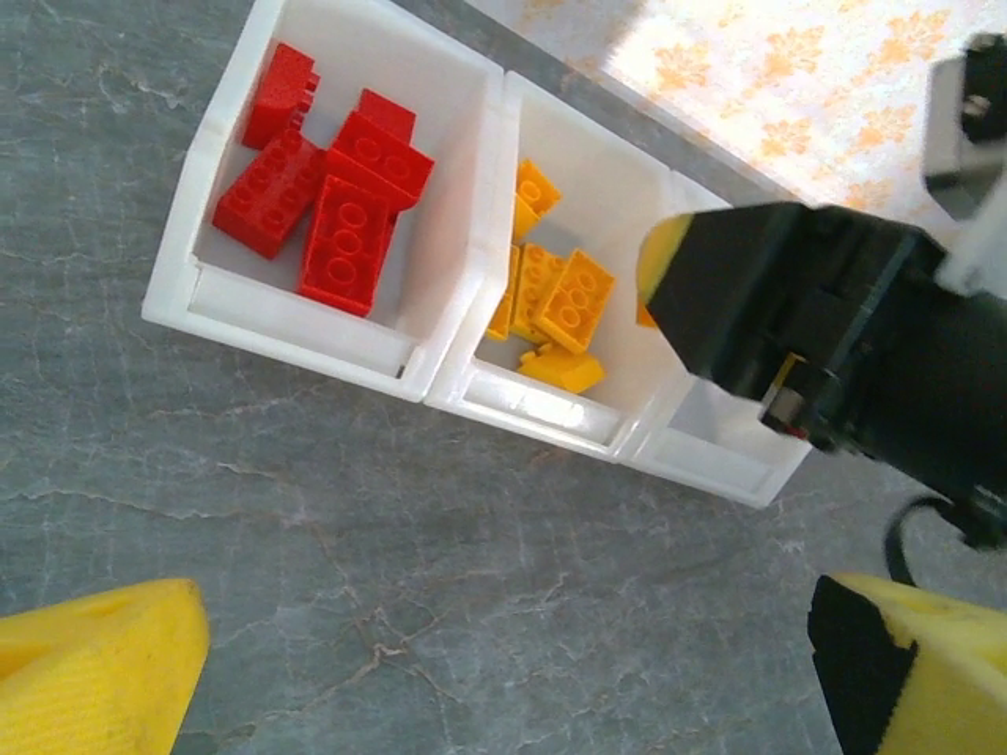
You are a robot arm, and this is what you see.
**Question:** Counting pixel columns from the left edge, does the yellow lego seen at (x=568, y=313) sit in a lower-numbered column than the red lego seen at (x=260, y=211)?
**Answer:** No.

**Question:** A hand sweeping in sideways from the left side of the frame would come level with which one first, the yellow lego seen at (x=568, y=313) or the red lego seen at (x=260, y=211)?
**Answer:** The red lego.

